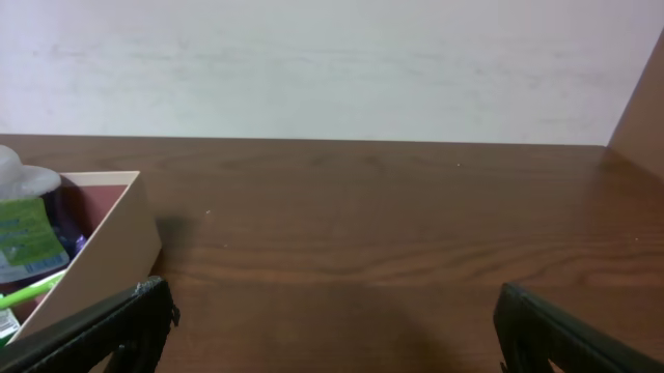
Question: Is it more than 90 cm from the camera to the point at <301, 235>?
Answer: No

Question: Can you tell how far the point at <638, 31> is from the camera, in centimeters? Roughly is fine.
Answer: About 53 cm

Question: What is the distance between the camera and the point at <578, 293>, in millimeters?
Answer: About 321 mm

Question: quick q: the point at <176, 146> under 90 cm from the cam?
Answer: Yes

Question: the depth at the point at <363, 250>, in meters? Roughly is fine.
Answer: About 0.37 m

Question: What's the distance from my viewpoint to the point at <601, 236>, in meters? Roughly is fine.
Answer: About 0.40 m

